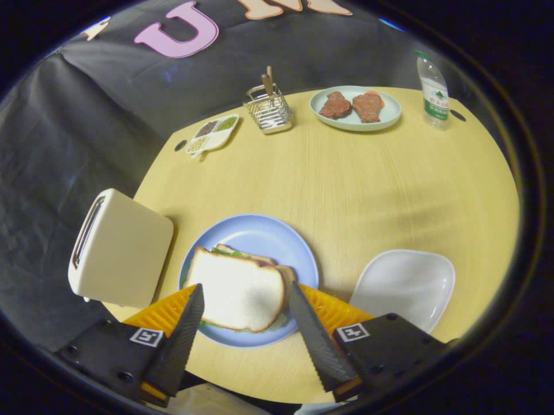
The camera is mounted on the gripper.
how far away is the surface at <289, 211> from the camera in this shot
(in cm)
28.5 cm
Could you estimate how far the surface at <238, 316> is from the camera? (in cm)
18.0 cm
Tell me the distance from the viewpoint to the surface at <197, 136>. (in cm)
48.4 cm
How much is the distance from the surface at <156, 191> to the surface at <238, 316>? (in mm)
440 mm
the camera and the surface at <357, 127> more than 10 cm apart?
yes
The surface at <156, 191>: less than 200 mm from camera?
no
